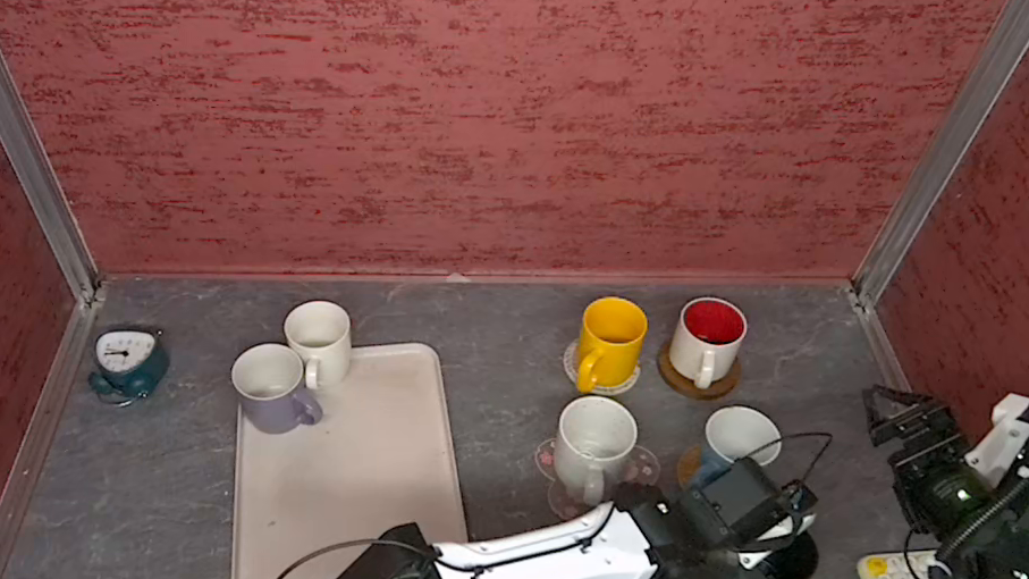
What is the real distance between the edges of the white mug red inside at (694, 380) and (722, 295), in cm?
13.5
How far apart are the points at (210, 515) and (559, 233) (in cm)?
62.3
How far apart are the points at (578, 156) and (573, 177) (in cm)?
3.8
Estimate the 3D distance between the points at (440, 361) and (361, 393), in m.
0.117
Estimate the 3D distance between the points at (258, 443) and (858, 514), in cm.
74.7
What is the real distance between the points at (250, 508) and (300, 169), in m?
0.458
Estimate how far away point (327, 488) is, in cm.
101.8
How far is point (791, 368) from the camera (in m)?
1.141
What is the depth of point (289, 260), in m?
1.257
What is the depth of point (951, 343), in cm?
107.9
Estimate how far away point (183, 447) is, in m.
1.062
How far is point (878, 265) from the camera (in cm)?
122.5
